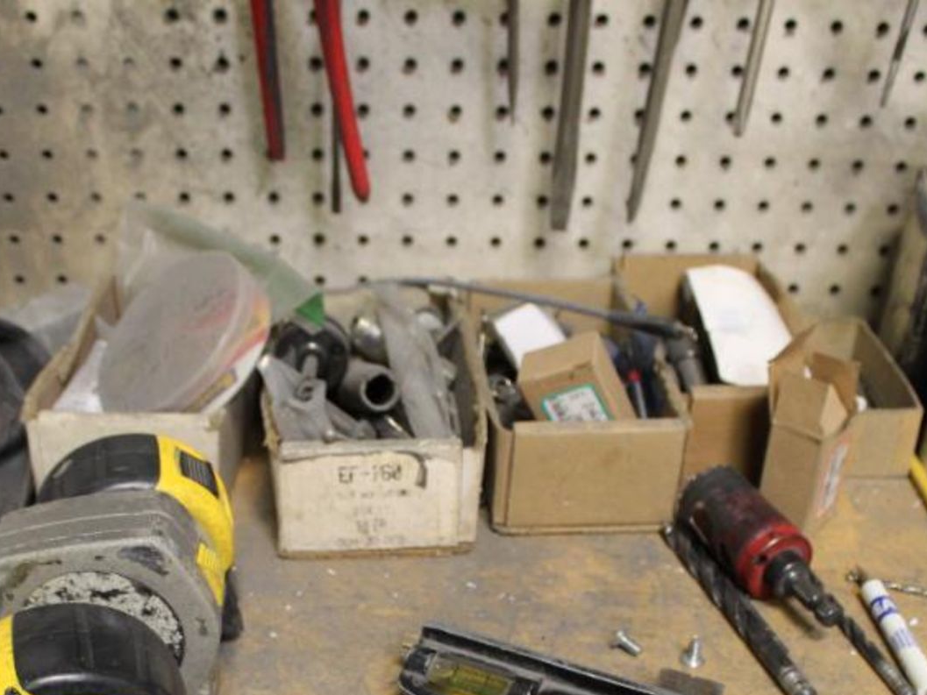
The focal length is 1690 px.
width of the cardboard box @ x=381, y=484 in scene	3 in.
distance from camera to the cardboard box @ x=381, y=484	27 in.
